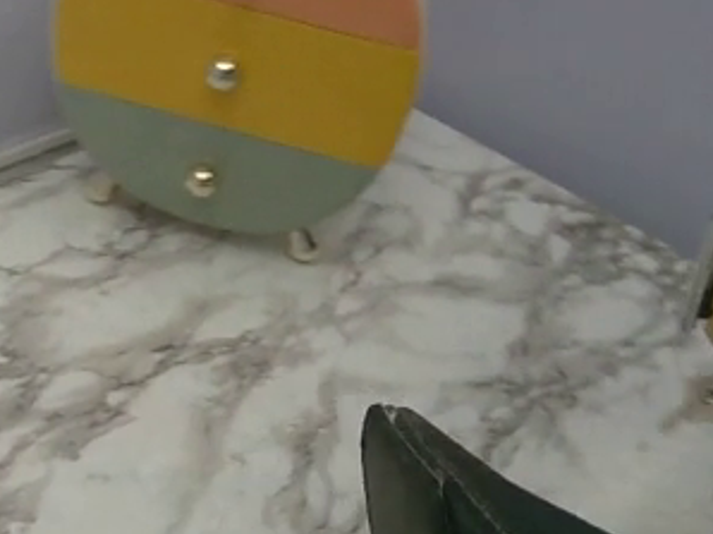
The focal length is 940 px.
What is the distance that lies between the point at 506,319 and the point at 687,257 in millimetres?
259

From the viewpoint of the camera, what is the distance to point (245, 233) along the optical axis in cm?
68.0

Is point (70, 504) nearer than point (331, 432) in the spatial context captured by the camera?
Yes

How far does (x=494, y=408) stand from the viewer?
60.1 cm

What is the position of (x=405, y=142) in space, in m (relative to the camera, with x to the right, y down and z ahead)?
(0.040, -0.109, 0.853)

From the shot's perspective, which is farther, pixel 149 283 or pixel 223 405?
pixel 149 283

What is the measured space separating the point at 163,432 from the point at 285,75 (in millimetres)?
227

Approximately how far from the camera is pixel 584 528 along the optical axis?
9.8 centimetres

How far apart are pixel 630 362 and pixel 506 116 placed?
31.6cm

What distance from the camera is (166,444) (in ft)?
1.650

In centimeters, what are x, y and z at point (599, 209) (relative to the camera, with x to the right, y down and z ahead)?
(20.3, -4.8, 84.4)

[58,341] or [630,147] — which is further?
[630,147]

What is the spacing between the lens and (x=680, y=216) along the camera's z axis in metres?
0.855

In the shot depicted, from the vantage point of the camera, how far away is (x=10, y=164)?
67.3cm

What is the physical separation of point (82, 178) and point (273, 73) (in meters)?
0.192

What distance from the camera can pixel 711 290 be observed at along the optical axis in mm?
288

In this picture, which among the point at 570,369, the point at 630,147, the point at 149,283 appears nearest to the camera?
the point at 149,283

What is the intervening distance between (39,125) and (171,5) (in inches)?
8.33

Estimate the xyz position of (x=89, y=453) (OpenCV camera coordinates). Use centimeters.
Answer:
(-14.2, 10.0, 48.3)

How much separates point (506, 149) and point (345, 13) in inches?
15.67

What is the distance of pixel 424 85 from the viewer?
947 millimetres

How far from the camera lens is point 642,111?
0.843 metres

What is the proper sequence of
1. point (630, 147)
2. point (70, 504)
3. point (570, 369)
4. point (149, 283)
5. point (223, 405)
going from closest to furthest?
point (70, 504)
point (223, 405)
point (149, 283)
point (570, 369)
point (630, 147)
